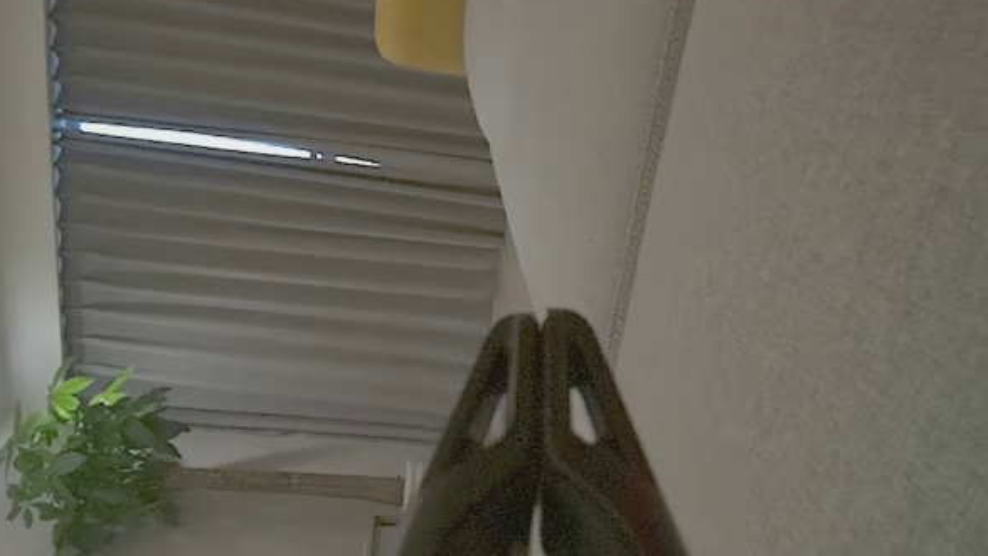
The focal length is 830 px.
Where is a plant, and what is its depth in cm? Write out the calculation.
Position in the image: (93, 455)
Edges: (23, 523), (166, 403)
Size in pixels = sqrt((166 - 23)**2 + (523 - 403)**2) = 187 px
True size ~ 74.0 cm
Distance = focal length * true size / size in pixels = 830 * 74.0 / 187 = 328.4 cm
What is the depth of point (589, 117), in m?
0.653
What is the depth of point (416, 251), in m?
3.955
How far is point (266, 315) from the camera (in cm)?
401.2
